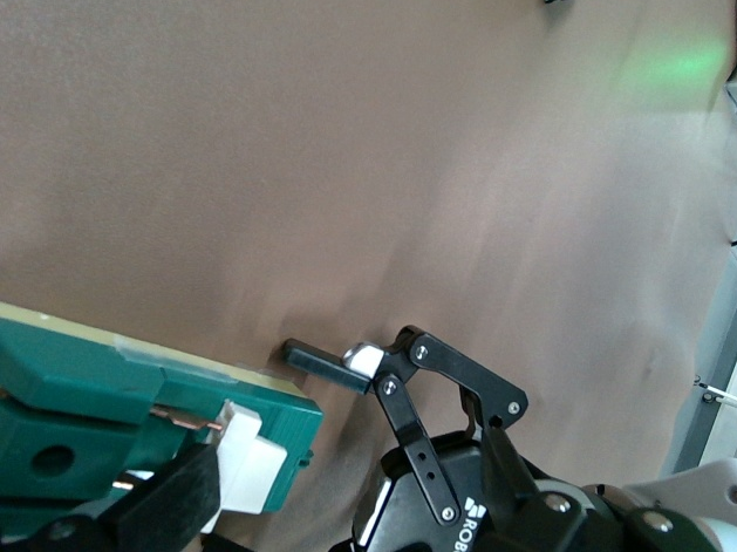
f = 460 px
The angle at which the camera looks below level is 51 deg.
